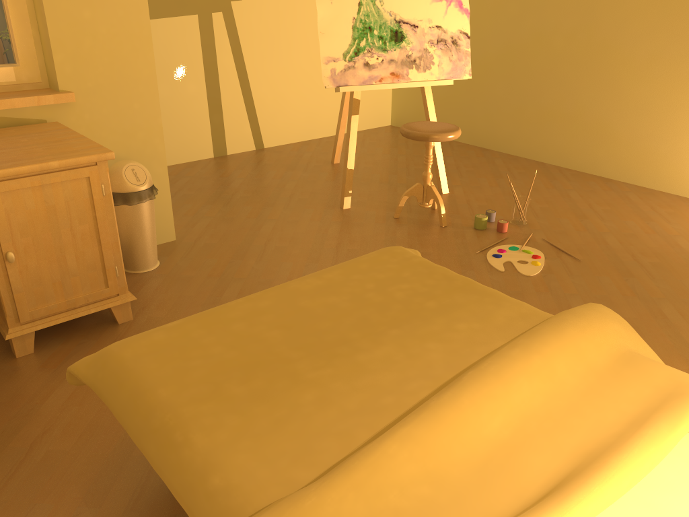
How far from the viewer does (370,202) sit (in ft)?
12.7

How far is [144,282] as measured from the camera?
2821 millimetres

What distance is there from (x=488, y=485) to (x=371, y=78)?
2.89 meters

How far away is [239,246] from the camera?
3220 mm

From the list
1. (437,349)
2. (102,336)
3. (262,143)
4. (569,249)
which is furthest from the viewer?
(262,143)

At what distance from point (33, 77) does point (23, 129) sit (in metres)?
0.33

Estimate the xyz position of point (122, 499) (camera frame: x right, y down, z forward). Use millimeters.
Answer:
(-610, 660, 1637)

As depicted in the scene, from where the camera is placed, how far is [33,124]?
2640 millimetres

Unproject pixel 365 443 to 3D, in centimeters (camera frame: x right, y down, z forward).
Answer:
(4, 38, 124)

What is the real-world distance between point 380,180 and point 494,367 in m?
3.05

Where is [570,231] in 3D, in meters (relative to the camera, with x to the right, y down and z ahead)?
(1.31, -0.15, 3.45)

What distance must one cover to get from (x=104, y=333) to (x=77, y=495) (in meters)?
0.87

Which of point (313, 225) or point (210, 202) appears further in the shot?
point (210, 202)

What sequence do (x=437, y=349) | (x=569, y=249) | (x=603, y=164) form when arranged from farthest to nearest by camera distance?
(x=603, y=164) > (x=569, y=249) > (x=437, y=349)

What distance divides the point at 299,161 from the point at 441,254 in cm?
198

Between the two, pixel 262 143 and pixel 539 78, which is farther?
pixel 262 143

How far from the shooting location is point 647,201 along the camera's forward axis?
155 inches

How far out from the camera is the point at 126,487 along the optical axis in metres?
1.68

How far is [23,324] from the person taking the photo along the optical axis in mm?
2219

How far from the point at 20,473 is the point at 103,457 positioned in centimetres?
22

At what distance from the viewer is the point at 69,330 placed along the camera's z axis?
2423 millimetres

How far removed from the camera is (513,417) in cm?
130

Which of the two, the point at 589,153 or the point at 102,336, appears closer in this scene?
the point at 102,336
